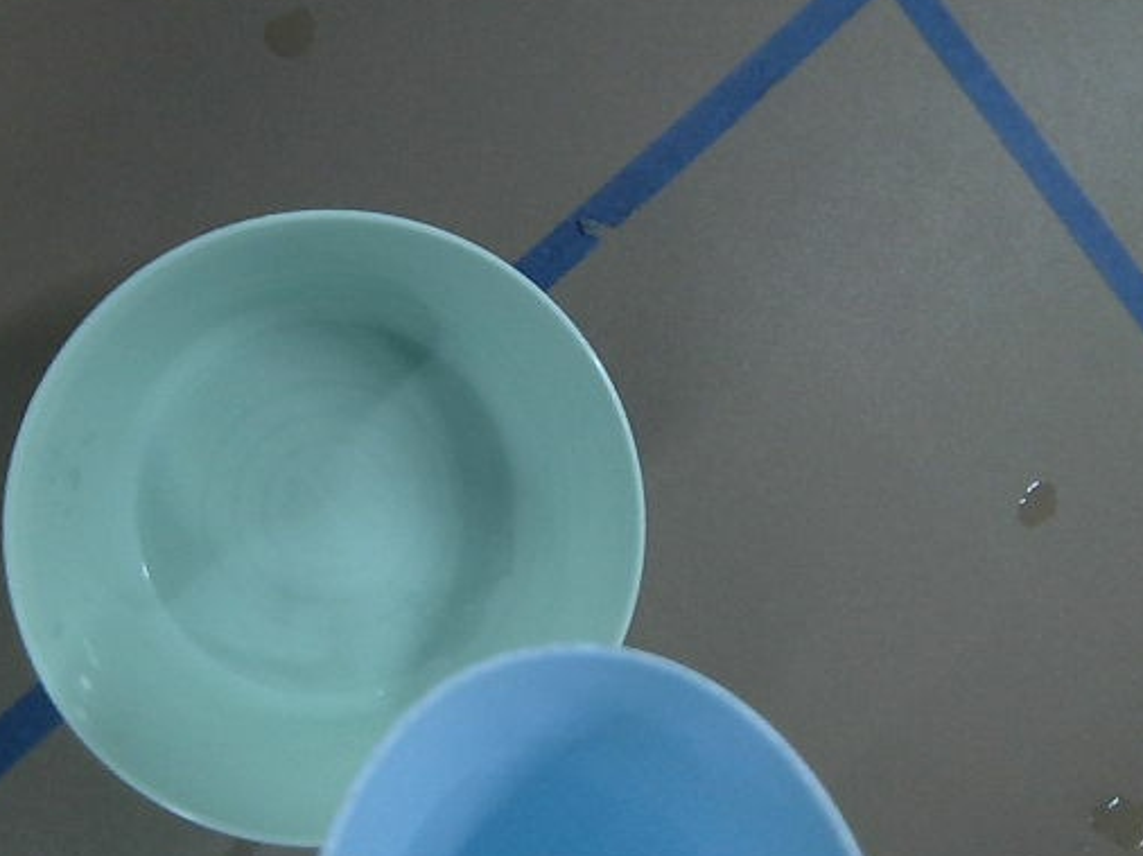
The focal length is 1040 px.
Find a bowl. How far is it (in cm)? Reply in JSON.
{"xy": [324, 466], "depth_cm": 22.2}
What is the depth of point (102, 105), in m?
0.21
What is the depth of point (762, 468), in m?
0.25
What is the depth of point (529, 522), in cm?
22.7
